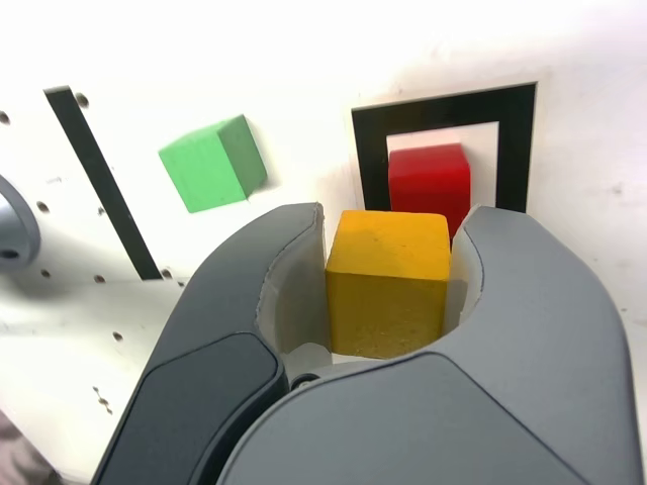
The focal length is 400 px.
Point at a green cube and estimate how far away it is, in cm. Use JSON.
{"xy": [214, 166], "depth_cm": 21.1}
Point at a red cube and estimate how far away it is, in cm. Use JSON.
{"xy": [428, 176], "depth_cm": 19.6}
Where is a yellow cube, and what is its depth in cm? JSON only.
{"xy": [369, 308], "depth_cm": 12.0}
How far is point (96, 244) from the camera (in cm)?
30.7
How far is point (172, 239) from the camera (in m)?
0.294
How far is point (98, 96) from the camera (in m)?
0.244
